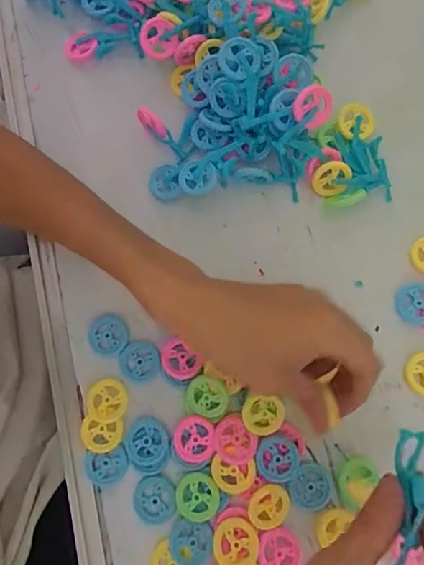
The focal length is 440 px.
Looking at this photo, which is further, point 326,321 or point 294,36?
point 294,36

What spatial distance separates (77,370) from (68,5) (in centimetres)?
30.3

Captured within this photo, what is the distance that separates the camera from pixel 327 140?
1.117 ft

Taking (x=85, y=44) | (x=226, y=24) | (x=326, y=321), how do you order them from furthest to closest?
(x=85, y=44)
(x=226, y=24)
(x=326, y=321)

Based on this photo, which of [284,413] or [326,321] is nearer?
[326,321]

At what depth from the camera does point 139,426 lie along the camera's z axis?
1.083 feet

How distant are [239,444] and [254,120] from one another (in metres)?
0.226

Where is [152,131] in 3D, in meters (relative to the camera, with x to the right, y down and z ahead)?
(-0.047, -0.120, 0.341)

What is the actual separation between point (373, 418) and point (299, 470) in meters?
0.065

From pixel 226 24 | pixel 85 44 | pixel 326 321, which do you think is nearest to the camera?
pixel 326 321

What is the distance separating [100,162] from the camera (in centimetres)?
35.0

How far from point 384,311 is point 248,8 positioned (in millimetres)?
247

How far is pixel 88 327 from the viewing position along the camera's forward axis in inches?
13.27

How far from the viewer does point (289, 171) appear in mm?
336

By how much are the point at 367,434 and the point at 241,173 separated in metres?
0.210

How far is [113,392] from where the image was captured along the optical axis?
1.092ft

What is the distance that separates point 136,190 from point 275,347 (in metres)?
0.170

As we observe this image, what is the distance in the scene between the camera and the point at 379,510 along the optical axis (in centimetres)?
24.7

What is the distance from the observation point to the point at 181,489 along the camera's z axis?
0.323 meters

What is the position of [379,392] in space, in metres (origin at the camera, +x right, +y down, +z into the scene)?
(0.121, 0.078, 0.338)

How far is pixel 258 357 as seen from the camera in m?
0.263

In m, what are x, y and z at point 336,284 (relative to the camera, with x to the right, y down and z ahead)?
(0.095, 0.000, 0.344)

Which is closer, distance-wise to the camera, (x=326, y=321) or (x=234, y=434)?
(x=326, y=321)
